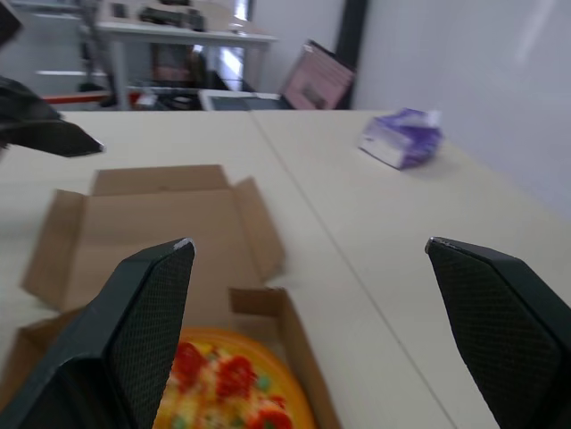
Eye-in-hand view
- What's the camera depth reading for point x=120, y=319? Give it in cm. Roughly is fine.
- Approx. 6 cm.
- Tell me: point x=434, y=153 or point x=180, y=264, which is nearer the camera?
- Point x=180, y=264.
- How far is point x=366, y=138 from me, looking through this camera? Give it in cm. Roughly is fine.
- Approx. 63 cm.
- How far is point x=343, y=301 from where the picture was taken? Give it in cm. Roughly is fine.
- Approx. 35 cm.
